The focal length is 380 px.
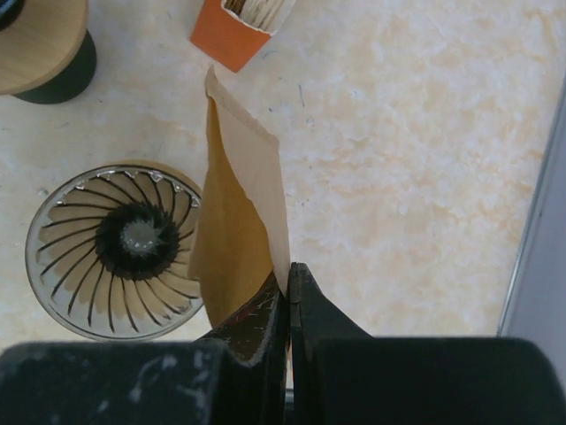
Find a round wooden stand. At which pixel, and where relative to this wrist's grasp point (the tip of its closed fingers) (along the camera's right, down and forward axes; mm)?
(6,44), offset (-160, -117, 75)

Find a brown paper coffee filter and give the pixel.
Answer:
(240, 204)

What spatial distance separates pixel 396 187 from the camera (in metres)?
0.468

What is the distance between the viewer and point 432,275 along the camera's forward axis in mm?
497

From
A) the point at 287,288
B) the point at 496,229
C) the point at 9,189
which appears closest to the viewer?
the point at 287,288

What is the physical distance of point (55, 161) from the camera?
14.36 inches

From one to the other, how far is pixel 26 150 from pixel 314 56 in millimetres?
300

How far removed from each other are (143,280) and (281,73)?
25.7cm

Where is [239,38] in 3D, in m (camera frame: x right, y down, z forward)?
(-0.035, -0.139, 0.308)

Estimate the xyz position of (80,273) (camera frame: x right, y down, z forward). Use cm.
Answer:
(-13.2, 3.9, 25.4)

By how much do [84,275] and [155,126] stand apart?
0.181 m

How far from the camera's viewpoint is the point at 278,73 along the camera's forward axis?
1.357ft

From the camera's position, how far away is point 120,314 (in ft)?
0.840

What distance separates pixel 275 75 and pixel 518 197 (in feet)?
1.258

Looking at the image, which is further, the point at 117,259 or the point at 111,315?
the point at 117,259

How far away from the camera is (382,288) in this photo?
0.477 meters

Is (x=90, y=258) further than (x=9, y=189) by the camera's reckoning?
No

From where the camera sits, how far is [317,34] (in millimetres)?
421

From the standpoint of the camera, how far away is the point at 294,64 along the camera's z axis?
0.417 m
